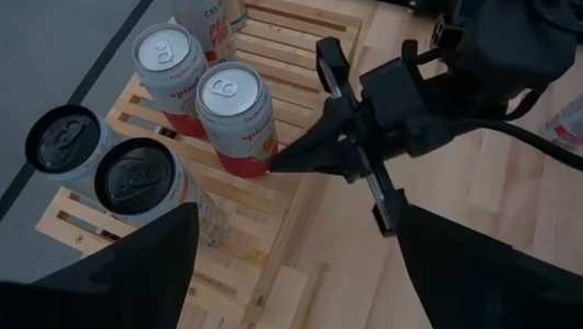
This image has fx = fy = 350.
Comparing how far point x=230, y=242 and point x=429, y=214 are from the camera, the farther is point x=230, y=242.
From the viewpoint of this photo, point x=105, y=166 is 9 in away.
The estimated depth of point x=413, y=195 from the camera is 21 in.
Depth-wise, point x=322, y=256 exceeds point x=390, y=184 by 9 in.
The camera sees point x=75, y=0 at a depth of 76 in.
